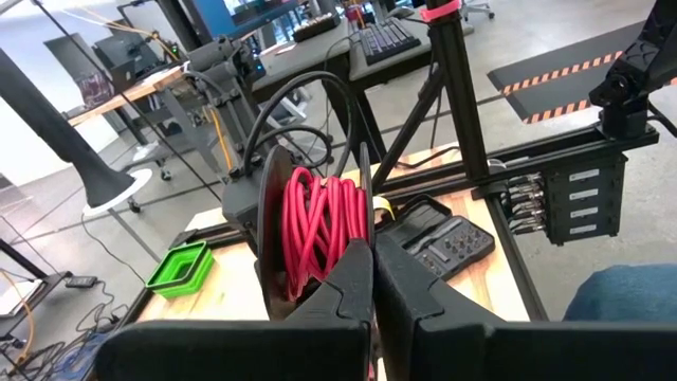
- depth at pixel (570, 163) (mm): 606
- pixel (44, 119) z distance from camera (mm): 1662
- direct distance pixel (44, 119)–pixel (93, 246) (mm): 1912
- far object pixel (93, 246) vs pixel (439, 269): pixel (93, 246)
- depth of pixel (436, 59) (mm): 543
